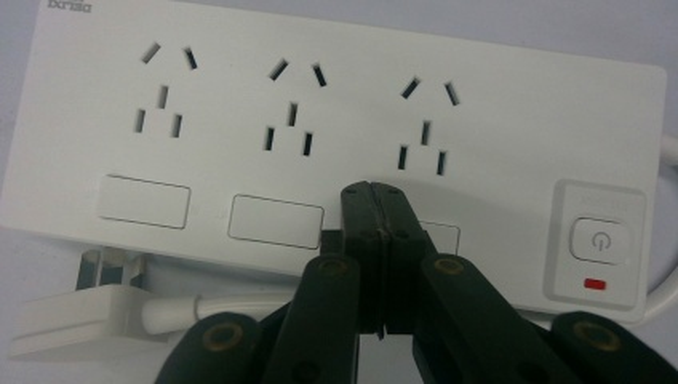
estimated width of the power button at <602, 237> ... 2 cm
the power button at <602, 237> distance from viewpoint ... 11 cm
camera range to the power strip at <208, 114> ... 12 cm
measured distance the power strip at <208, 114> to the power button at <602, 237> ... 13 cm
